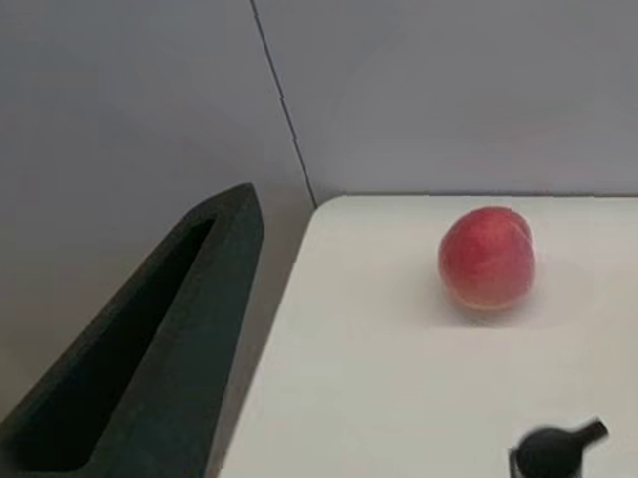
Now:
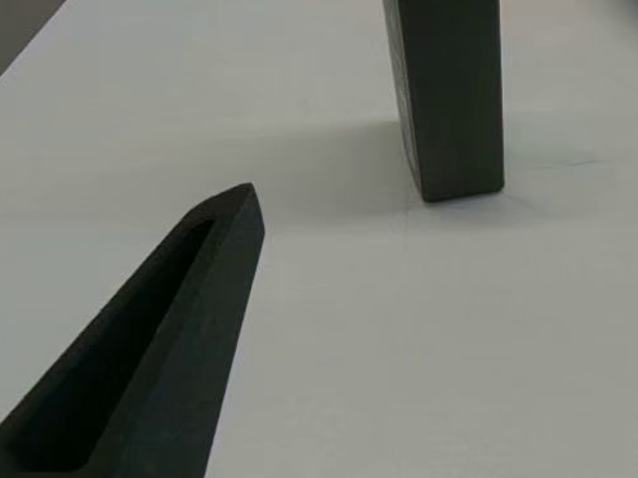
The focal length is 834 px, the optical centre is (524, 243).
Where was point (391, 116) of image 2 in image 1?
out of view
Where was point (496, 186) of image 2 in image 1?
out of view
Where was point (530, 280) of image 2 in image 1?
out of view
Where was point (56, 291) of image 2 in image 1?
out of view
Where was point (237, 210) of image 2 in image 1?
on the gripper
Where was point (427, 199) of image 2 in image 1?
out of view
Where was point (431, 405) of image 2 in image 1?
out of view
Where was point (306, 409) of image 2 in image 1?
out of view
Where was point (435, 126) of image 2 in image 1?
out of view
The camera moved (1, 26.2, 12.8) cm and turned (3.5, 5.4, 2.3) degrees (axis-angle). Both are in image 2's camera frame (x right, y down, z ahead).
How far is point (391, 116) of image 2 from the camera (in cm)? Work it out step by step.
In image 1: out of view, so can't triangulate
Depth ≈ 36.7 cm
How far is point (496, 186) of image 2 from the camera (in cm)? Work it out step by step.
In image 1: out of view, so can't triangulate
Depth ≈ 32.1 cm
